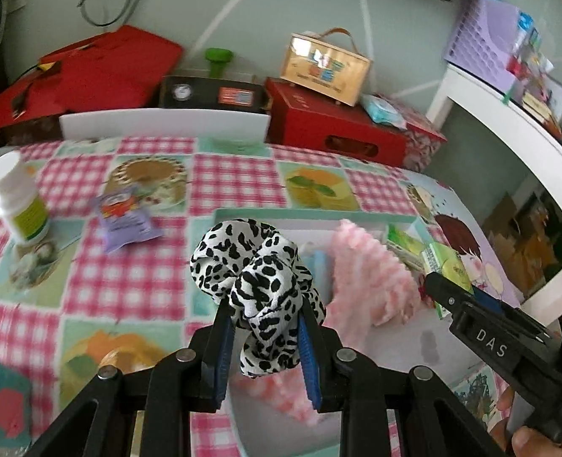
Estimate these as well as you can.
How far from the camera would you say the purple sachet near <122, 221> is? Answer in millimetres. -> About 232 mm.
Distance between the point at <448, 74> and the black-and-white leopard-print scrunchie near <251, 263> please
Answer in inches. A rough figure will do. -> About 36 in.
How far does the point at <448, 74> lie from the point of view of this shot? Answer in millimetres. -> About 597 mm.
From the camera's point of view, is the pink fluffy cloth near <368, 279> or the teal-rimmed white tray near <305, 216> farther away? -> The teal-rimmed white tray.
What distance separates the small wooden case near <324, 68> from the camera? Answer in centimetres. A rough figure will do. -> About 53 cm.
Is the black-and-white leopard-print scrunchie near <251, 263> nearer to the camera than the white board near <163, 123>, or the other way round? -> The black-and-white leopard-print scrunchie.
